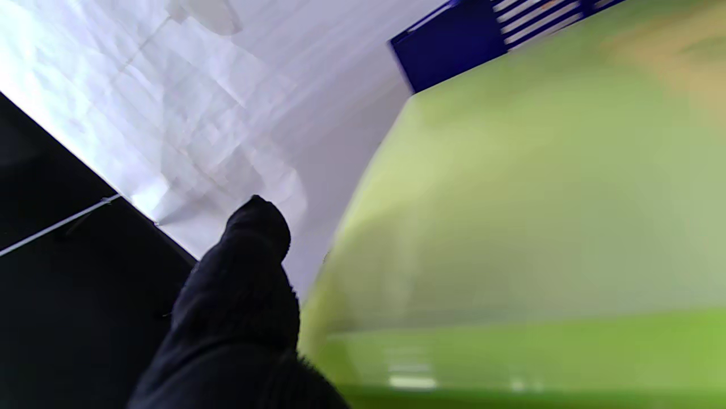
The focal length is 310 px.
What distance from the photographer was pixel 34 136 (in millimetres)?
2011

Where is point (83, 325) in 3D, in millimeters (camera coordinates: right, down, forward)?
(-1907, 756, 2138)

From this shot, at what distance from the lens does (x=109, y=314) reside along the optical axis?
2370 millimetres

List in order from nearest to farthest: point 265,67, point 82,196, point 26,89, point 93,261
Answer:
point 265,67 → point 26,89 → point 82,196 → point 93,261

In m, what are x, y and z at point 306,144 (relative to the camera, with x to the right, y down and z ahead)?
(-0.099, -0.144, 0.613)

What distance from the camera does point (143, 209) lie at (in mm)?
772

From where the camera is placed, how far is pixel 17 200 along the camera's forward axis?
78.25 inches

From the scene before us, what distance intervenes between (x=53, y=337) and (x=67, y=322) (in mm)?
143

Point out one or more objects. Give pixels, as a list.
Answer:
- blurred green sheet (511, 216)

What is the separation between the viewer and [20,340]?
1.714m

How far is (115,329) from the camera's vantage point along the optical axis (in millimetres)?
2374

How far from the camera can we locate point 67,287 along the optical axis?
2.143 metres

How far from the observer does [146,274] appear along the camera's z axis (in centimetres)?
253.3

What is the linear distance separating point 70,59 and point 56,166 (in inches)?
83.51

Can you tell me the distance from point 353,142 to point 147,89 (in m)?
0.391

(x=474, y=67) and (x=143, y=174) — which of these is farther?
(x=143, y=174)

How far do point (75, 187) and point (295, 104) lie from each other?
2.405m

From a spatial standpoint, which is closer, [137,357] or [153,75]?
[153,75]
